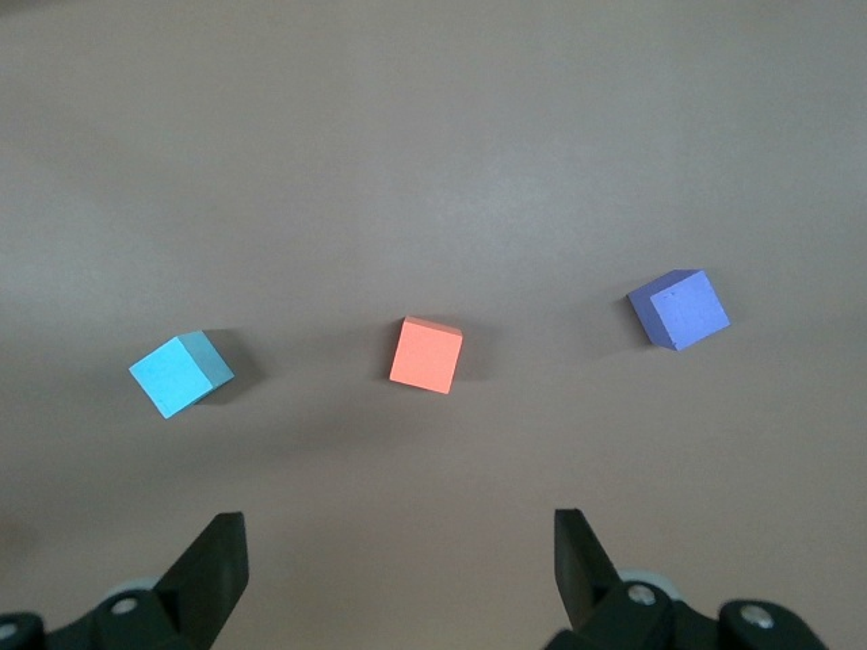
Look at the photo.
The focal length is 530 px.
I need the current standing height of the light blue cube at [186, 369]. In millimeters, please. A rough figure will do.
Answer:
64 millimeters
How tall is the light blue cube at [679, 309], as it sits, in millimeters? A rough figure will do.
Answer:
59 millimeters
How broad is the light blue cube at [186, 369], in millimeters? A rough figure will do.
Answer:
76 millimeters
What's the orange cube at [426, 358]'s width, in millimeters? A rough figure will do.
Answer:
58 millimeters
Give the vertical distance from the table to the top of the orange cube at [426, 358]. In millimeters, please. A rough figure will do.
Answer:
61 millimeters
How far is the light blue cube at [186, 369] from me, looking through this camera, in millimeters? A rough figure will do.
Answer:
499 millimeters
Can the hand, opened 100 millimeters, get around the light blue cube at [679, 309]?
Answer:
yes
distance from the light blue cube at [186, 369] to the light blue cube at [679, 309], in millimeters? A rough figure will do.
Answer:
477 millimeters
